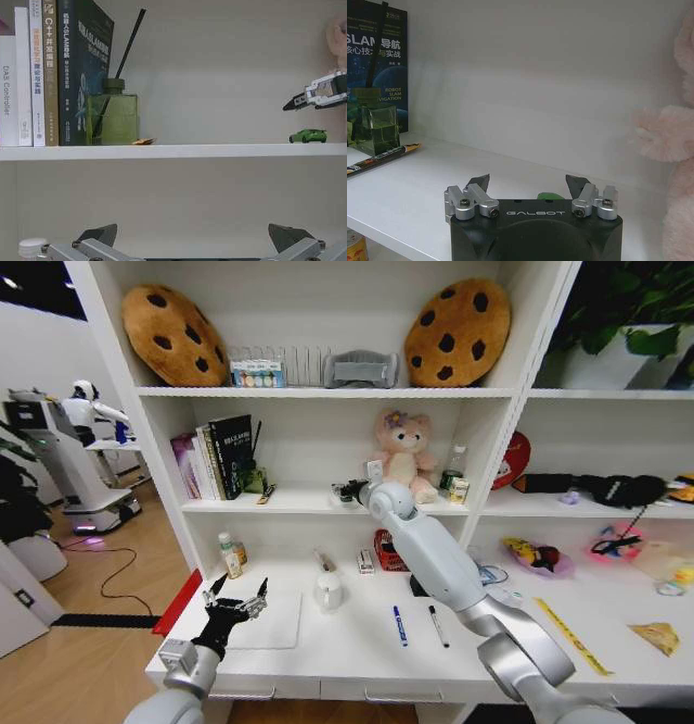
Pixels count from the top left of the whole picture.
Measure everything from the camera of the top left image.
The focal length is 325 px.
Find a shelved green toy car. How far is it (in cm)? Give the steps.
Location: (307, 135)
Endpoints: (289, 136), (326, 136)
Size in pixels = 326 - 289 = 37 px
Physical size ~ 6.8 cm
Distance = focal length * physical size / size in pixels = 325 * 6.8 / 37 = 59.7 cm
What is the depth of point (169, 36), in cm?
69.1
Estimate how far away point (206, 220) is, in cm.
71.6
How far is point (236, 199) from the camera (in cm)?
72.1
